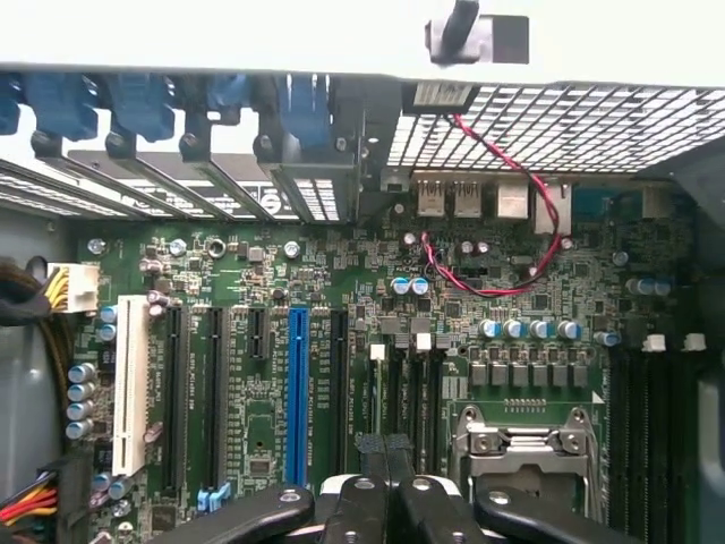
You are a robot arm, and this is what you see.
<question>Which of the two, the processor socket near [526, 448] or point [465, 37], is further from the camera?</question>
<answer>The processor socket near [526, 448]</answer>
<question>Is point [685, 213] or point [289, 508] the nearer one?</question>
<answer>Point [289, 508]</answer>
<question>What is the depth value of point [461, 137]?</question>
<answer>About 158 mm</answer>
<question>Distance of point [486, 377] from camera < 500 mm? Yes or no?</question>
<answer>Yes</answer>
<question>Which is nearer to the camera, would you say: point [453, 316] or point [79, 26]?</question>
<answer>Point [79, 26]</answer>
